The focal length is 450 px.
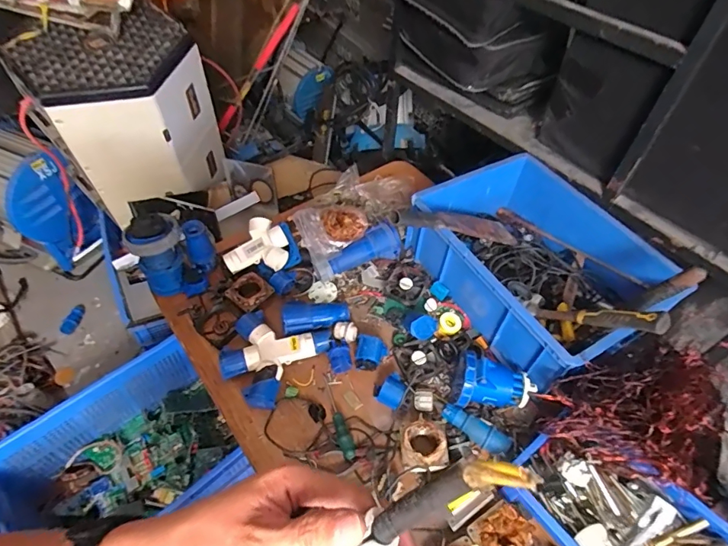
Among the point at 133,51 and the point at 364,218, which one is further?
the point at 133,51

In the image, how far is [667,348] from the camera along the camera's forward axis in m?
0.759

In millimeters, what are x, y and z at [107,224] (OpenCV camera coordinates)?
(-1022, -193, 1776)

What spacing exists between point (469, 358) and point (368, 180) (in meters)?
0.668

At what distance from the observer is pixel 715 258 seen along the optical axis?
0.920 m

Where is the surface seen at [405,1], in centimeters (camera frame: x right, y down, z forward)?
(10.7, -70.4, 115.9)

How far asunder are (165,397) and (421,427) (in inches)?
39.36

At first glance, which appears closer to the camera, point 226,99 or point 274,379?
point 274,379

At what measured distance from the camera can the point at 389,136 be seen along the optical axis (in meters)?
1.635

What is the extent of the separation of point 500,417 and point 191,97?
1263 millimetres

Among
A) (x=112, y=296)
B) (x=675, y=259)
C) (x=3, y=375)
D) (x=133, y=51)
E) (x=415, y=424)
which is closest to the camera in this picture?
(x=415, y=424)

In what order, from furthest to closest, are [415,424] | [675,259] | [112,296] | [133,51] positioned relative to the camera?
[112,296]
[133,51]
[675,259]
[415,424]

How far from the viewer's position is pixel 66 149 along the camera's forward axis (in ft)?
4.265

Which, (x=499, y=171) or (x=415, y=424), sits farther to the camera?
(x=499, y=171)

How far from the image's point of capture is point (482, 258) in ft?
3.445

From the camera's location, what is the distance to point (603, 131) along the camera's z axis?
1004 millimetres

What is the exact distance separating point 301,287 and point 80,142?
794 millimetres

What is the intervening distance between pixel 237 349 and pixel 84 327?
3.882 feet

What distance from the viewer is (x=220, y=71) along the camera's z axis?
1725mm

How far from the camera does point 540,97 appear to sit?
1.212m

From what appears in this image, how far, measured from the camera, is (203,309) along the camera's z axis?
3.259 feet

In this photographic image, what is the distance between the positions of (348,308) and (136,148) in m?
0.866

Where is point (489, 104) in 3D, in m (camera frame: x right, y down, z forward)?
(0.326, -0.440, 1.168)
